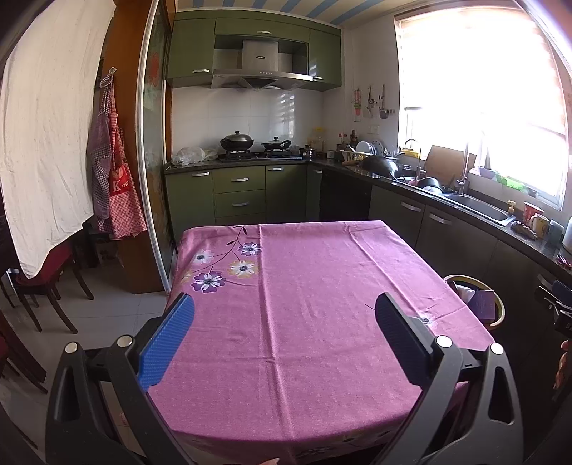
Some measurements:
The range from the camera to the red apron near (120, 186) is 96 centimeters.
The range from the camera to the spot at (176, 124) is 183 centimeters.
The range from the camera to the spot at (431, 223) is 85 centimeters.
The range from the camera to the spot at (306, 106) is 223 centimeters.
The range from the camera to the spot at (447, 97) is 102 centimeters.
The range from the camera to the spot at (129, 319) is 111 centimeters.
